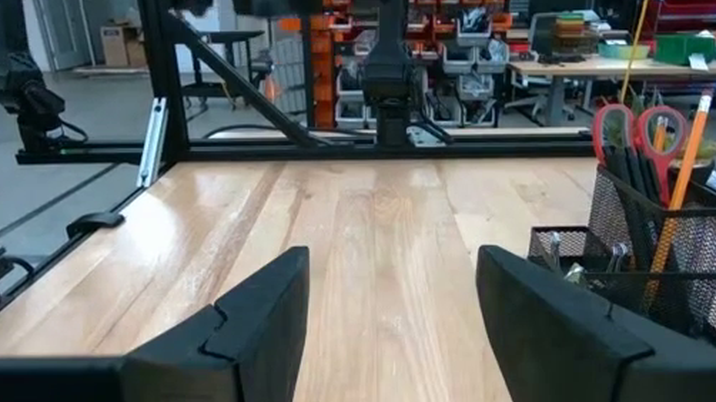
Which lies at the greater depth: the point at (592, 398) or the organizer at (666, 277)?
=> The organizer at (666, 277) lies farther out.
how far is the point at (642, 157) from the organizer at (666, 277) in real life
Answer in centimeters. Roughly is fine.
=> Looks like 11 centimeters.
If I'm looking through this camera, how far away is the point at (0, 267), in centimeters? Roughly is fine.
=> Around 40 centimeters.
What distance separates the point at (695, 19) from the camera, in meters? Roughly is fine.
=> 3.68 meters from the camera.
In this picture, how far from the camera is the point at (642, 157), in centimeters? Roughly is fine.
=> It's about 38 centimeters away.
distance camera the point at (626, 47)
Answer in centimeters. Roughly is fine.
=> It's about 245 centimeters away.
